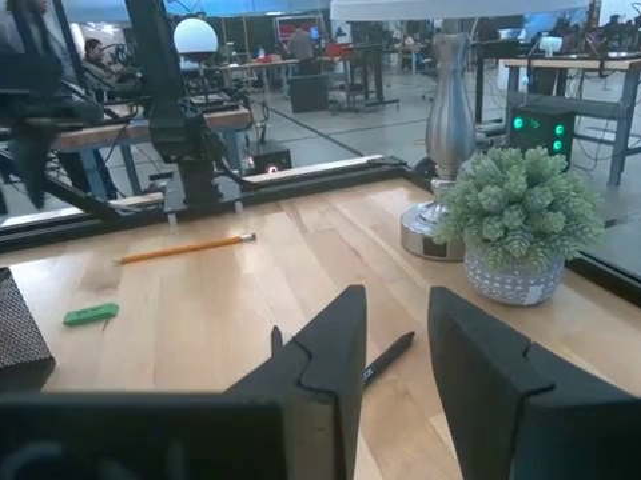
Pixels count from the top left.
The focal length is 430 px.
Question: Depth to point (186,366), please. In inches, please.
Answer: 15.4 in from the camera.

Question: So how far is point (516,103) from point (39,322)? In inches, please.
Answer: Around 141.5 in.

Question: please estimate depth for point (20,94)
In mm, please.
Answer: Approximately 405 mm.

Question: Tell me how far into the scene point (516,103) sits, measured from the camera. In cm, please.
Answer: Point (516,103) sits about 332.4 cm away.

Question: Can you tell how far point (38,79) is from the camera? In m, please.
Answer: I'd say 0.408 m.

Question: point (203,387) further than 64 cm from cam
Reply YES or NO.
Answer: NO

